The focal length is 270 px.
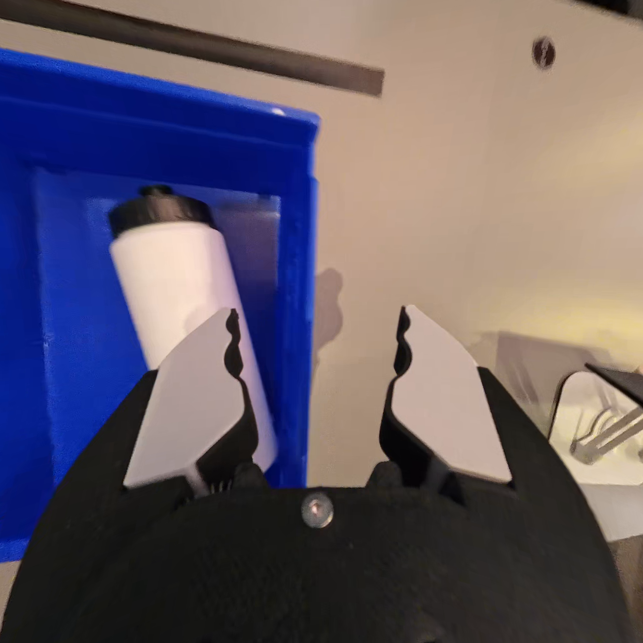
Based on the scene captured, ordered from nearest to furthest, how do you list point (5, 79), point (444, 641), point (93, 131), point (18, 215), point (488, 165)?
point (444, 641) < point (5, 79) < point (93, 131) < point (18, 215) < point (488, 165)

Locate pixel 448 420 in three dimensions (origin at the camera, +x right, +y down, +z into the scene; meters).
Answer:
(0.034, 0.026, 0.072)

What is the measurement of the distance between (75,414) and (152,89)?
24.6 cm

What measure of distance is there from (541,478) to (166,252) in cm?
19.7

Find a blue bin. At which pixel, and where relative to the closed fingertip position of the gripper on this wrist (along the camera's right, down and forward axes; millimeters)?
(139,139), offset (-112, -108, 23)

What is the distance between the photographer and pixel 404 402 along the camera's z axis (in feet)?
0.252

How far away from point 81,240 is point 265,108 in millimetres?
181

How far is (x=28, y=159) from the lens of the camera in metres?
0.191

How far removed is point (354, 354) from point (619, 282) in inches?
16.27

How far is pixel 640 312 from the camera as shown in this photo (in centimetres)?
40.0

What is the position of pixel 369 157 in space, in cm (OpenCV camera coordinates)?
(4.6, -15.8, 26.1)

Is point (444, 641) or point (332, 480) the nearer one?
point (444, 641)

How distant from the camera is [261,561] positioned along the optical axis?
0.044 metres

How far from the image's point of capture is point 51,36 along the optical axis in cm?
19.9

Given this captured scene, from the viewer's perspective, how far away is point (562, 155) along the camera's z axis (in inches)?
13.22

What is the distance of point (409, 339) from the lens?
0.103 meters

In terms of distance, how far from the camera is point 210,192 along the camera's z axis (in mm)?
231

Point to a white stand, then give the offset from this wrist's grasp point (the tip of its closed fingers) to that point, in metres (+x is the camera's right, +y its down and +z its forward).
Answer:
[598, 435], offset (0.381, 0.162, 0.224)

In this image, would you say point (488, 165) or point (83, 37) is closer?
point (83, 37)

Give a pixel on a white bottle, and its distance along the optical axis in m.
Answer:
[174, 288], 0.172 m
